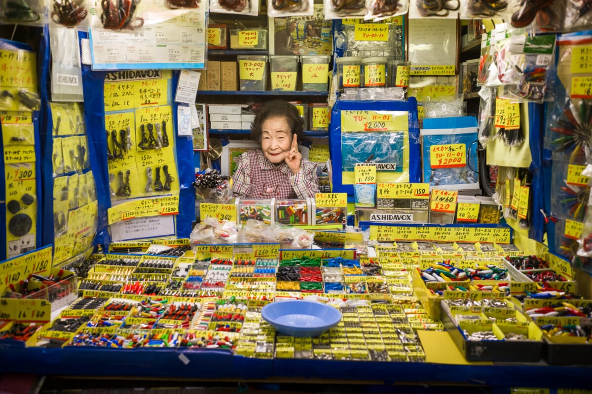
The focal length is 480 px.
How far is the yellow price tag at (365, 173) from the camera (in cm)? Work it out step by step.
Opposite edges: (353, 173), (376, 173)
Physical size ≈ 19.7 cm
Apparent size = 376 − 353 = 23 px
Depth = focal length × physical size ÷ apparent size = 480 × 19.7 ÷ 23 = 411.1 cm
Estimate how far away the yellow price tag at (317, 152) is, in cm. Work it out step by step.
Opposite edges: (309, 153), (329, 153)
Physical size ≈ 20.7 cm
Apparent size = 329 − 309 = 20 px
Depth = focal length × physical size ÷ apparent size = 480 × 20.7 ÷ 20 = 496.8 cm
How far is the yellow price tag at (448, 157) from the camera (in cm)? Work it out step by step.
Opposite edges: (429, 157), (466, 155)
Physical size ≈ 32.5 cm
Apparent size = √((466 − 429)² + (157 − 155)²) = 37 px
Depth = focal length × physical size ÷ apparent size = 480 × 32.5 ÷ 37 = 421.6 cm
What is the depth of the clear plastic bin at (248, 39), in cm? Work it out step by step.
Opposite edges: (229, 39), (267, 39)
Physical size ≈ 36.1 cm
Apparent size = 267 − 229 = 38 px
Depth = focal length × physical size ÷ apparent size = 480 × 36.1 ÷ 38 = 456.0 cm
